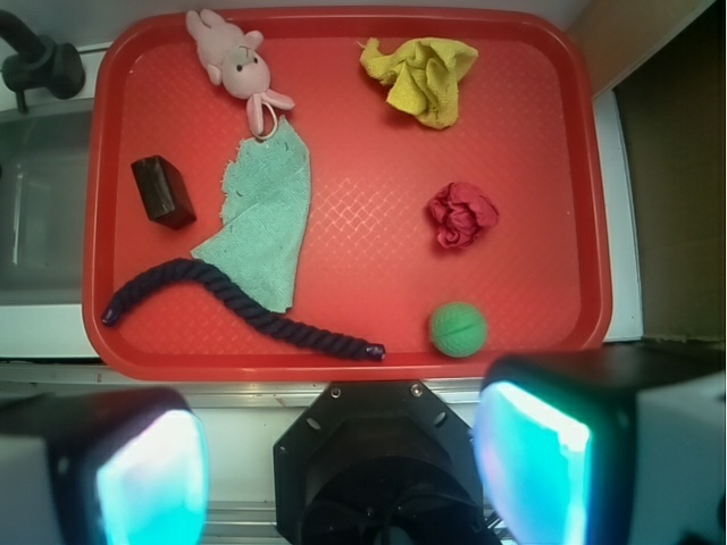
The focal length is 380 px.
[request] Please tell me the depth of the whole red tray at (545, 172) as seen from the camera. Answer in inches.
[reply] 11.6 inches
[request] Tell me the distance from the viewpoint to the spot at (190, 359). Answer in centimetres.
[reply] 27.6 centimetres
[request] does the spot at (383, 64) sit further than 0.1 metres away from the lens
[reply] Yes
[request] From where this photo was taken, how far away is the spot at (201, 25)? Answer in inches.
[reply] 10.7 inches
